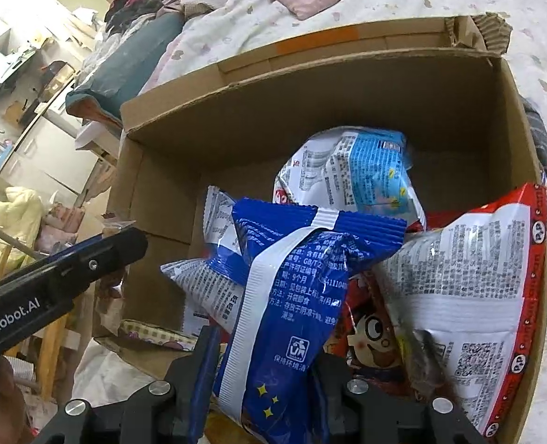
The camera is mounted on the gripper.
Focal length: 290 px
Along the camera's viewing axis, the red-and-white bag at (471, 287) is 7.9 centimeters out.
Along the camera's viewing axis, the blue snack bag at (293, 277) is 8.6 centimeters out.
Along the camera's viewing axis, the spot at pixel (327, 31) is 26.7 centimeters out.
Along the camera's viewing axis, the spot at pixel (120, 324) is 17.8 centimeters out.
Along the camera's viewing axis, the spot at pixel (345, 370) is 8.1 centimeters out.
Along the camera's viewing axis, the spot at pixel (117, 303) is 17.6 centimeters out.
